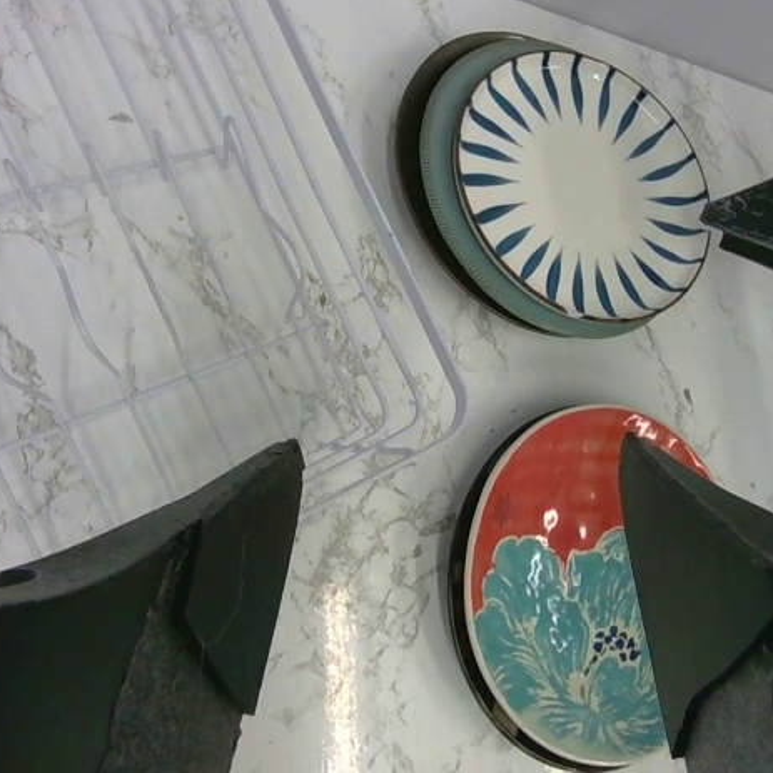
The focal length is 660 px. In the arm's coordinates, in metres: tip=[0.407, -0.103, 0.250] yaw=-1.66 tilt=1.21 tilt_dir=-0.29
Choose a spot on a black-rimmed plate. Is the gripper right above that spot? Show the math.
Black-rimmed plate: at (466, 590)
Where the gripper would land: (260, 518)
Offset right in the picture ≈ 0.107 m
Offset up in the picture ≈ -0.038 m
Picture right, in the arm's axes = (cos(yaw), sin(yaw)) = (cos(-1.66), sin(-1.66)) = (-0.089, -0.996)
Picture up, in the arm's axes = (-sin(yaw), cos(yaw)) = (0.996, -0.089)
Move = offset right × picture right + offset up × picture up = 0.107 × (-0.089, -0.996) + (-0.038) × (0.996, -0.089) = (-0.047, -0.103) m
New position = tip + move = (0.407, -0.103) + (-0.047, -0.103) = (0.360, -0.206) m
Distance to move = √((-0.047)² + (-0.103)²) = 0.113 m
Lined up (within 0.02 m)? 0.113 ≥ 0.02, so no
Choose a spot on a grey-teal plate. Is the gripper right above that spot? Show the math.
Grey-teal plate: at (439, 154)
Where the gripper would land: (260, 518)
Offset right in the picture ≈ 0.083 m
Offset up in the picture ≈ 0.222 m
Picture right, in the arm's axes = (cos(yaw), sin(yaw)) = (cos(-1.66), sin(-1.66)) = (-0.089, -0.996)
Picture up, in the arm's axes = (-sin(yaw), cos(yaw)) = (0.996, -0.089)
Move = offset right × picture right + offset up × picture up = 0.083 × (-0.089, -0.996) + 0.222 × (0.996, -0.089) = (0.214, -0.102) m
New position = tip + move = (0.407, -0.103) + (0.214, -0.102) = (0.621, -0.205) m
Distance to move = √(0.214² + (-0.102)²) = 0.237 m
Lined up (within 0.02 m)? 0.237 ≥ 0.02, so no
